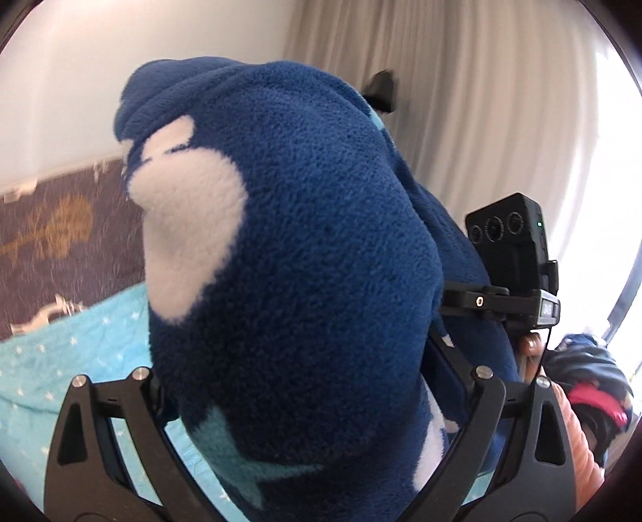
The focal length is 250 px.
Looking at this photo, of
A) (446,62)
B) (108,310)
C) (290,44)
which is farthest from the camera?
(290,44)

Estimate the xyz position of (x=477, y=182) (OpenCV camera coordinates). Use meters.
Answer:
(0.612, -0.270, 0.743)

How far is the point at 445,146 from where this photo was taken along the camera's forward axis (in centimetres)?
76.9

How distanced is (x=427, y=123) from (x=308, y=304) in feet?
3.21

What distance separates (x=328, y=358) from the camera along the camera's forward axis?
0.07 meters

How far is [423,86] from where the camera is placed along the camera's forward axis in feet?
2.34

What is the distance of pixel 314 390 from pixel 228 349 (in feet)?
0.09

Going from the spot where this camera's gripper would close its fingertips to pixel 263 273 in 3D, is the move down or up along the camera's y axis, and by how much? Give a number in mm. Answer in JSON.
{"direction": "up", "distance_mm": 30}

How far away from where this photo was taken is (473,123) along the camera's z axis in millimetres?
661

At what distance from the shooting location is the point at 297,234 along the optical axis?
0.06m

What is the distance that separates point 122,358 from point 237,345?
68.2 cm

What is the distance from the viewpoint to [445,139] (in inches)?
29.78

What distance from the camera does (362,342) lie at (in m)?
0.07

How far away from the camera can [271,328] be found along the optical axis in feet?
0.21

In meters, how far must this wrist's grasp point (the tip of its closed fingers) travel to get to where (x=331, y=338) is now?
0.07

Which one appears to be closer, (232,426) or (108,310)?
(232,426)

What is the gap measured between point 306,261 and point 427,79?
3.315ft

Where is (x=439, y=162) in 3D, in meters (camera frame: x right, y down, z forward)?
(0.485, -0.351, 0.809)

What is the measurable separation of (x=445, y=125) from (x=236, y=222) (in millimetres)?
967

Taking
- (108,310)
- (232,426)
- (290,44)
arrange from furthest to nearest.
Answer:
(290,44) → (108,310) → (232,426)

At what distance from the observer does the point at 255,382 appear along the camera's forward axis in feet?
0.20

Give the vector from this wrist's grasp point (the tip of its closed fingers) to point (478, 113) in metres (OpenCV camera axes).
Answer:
(0.597, -0.543, 0.498)

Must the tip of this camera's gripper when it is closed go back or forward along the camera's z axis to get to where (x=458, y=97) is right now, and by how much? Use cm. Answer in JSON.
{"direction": "forward", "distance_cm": 51.9}

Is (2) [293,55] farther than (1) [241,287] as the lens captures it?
Yes

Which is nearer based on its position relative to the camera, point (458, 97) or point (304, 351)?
point (304, 351)

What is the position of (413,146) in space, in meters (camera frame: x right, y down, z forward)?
(0.396, -0.423, 0.846)
